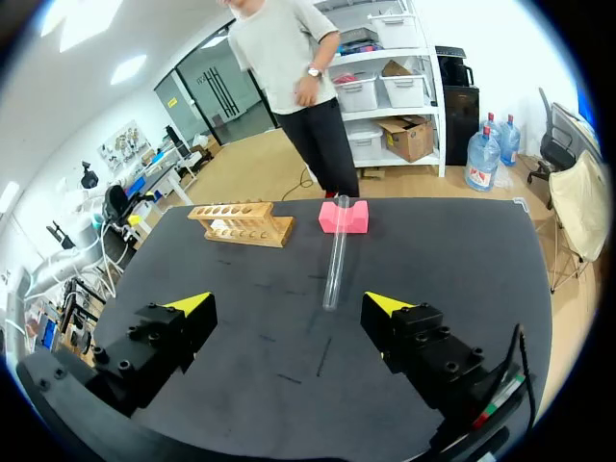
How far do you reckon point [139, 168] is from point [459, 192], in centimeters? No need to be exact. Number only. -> 523
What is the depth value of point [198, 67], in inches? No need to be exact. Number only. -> 106
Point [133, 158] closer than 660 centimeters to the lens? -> Yep.
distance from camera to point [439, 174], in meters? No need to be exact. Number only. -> 1.26
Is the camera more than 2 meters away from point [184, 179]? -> Yep.
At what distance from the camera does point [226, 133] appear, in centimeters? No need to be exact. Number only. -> 379
